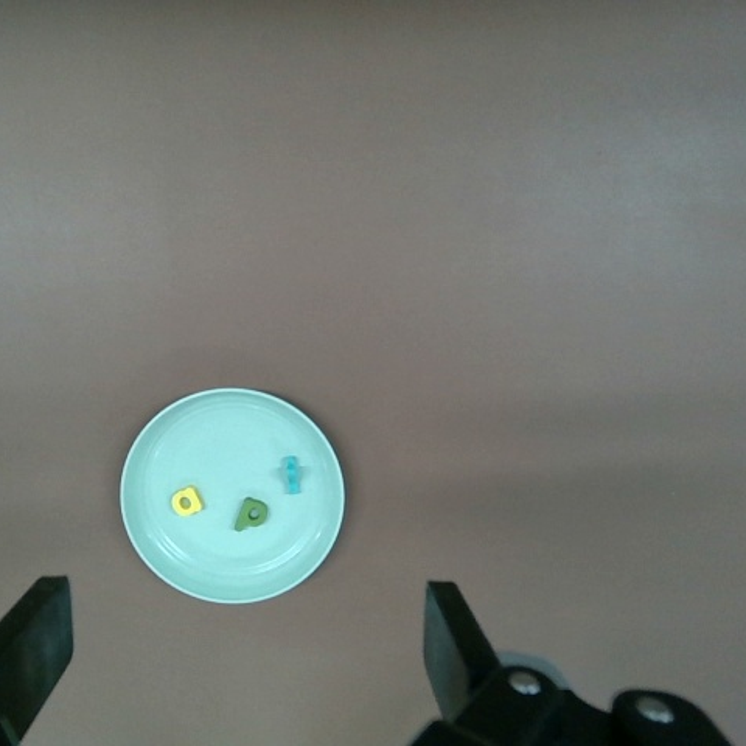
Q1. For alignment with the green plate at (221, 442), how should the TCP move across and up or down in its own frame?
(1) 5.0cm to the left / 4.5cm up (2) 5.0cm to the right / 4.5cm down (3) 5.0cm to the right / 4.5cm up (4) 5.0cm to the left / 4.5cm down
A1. (4)

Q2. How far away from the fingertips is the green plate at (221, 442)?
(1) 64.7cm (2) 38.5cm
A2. (2)

